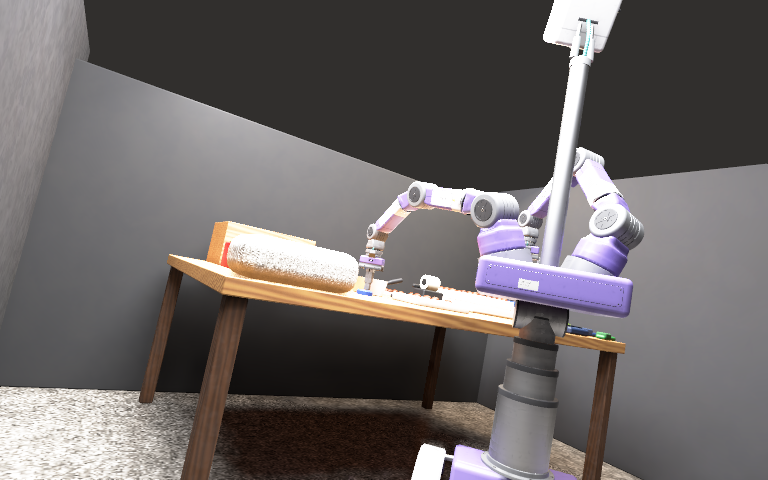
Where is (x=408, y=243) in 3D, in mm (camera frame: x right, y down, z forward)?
(179, 26, 3220)

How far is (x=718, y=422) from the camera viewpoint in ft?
7.36

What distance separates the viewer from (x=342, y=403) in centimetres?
284.0

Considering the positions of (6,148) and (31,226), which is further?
(31,226)

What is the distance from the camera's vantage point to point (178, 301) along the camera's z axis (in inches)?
95.24

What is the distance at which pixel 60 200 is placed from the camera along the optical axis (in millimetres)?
2138

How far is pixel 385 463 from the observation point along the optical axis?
201.3 cm

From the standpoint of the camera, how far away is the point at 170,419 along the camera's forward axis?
2039mm

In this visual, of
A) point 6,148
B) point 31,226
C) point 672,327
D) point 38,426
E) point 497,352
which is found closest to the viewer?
point 6,148

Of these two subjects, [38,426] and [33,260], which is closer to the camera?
[38,426]

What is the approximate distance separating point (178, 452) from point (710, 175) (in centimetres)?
303.6

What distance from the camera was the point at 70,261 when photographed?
2.16 m

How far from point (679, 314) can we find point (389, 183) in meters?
1.94

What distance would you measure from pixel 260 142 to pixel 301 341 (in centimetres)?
125.8

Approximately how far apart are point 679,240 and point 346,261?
2.21 m

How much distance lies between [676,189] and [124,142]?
3.13m

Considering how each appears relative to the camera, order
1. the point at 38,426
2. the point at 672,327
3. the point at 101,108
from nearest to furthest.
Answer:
the point at 38,426, the point at 101,108, the point at 672,327

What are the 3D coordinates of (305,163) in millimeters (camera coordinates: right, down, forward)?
(-498, -485, 2795)

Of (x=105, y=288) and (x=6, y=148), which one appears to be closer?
(x=6, y=148)

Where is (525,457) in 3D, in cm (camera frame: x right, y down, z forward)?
(36.8, 56.6, 114.6)

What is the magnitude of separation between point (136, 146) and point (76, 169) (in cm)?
29.4

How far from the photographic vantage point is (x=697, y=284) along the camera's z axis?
96.65 inches

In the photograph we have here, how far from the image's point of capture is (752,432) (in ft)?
6.97
